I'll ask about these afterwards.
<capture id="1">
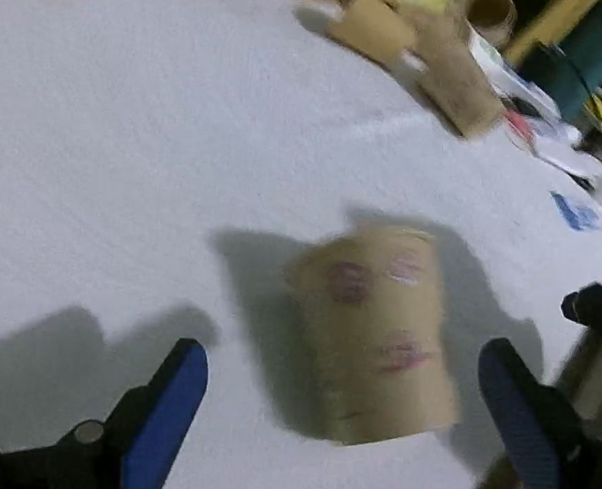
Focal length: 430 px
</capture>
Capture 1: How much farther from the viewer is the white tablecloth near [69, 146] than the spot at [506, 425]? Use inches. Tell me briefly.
Just about 4.9 inches.
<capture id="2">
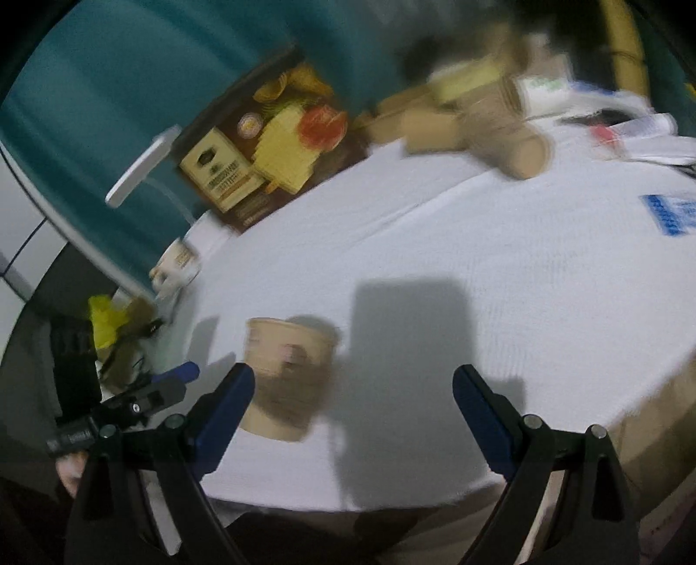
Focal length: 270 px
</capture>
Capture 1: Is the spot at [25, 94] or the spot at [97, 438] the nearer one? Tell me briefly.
It looks like the spot at [97, 438] is nearer.
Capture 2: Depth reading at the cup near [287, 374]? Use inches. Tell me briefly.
The depth is 6.9 inches.
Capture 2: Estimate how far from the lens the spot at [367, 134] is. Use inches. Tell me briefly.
Approximately 16.6 inches.
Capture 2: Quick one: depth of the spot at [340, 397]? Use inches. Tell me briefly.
Roughly 7.8 inches.
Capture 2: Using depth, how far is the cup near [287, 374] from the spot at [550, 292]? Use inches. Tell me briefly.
I'd say 7.7 inches.
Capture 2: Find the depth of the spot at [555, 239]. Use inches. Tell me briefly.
Roughly 6.6 inches.
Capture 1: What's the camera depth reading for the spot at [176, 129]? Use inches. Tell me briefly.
The spot at [176, 129] sits about 10.1 inches away.
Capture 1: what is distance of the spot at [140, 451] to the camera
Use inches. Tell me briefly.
It's about 3.0 inches away.
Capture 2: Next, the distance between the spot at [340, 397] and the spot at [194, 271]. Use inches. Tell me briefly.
Looks like 20.6 inches.
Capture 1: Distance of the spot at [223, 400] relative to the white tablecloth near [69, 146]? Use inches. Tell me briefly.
Just about 6.4 inches.
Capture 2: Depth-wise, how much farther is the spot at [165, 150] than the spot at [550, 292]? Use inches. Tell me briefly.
Just about 7.7 inches.
